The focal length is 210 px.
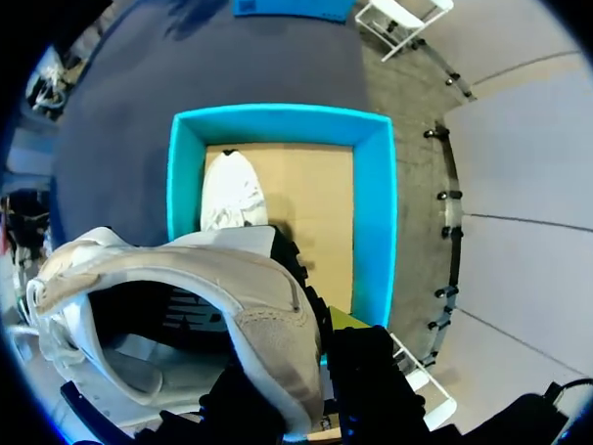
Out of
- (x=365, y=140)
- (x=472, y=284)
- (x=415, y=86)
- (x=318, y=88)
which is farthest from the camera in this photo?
(x=415, y=86)

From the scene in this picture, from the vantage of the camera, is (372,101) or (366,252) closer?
(366,252)

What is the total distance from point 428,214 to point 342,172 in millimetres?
1268

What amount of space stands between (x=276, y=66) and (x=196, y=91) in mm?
180

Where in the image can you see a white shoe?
(183, 286)

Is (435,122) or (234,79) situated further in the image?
(435,122)

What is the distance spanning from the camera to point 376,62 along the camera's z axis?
115.3cm

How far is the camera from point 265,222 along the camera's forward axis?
30.1 cm

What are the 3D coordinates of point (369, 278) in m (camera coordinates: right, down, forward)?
(0.124, 0.096, 0.330)

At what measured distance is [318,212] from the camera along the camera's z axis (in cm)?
38.4

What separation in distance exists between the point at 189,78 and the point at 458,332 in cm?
224.1

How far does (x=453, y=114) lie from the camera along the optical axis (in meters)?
1.03

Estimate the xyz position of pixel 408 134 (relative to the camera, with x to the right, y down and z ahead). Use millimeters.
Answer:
(787, -646, 1225)

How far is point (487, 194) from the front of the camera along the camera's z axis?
929 mm

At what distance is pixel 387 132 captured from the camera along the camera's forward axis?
10.04 inches

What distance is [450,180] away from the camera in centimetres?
131.0

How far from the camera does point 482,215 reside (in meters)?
1.00

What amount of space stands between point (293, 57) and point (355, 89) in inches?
6.39
